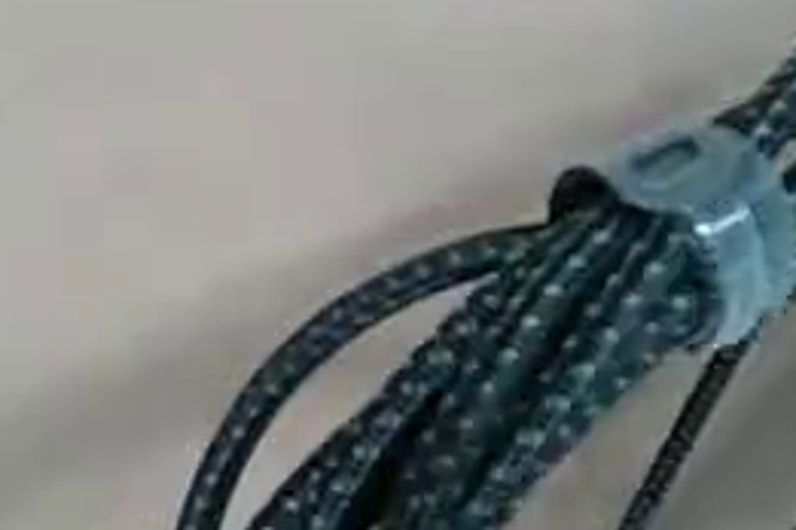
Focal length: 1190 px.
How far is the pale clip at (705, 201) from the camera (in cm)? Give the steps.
Real size ≈ 2.0 cm
Edges: (668, 138), (771, 311)
Apparent size = sqrt((771 - 668)^2 + (311 - 138)^2) = 201 px
Depth = focal length * real size / apparent size = 1190 * 2.0 / 201 = 11.8 cm
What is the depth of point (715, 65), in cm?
27.5
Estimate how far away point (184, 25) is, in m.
0.274
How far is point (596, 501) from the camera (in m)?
0.282
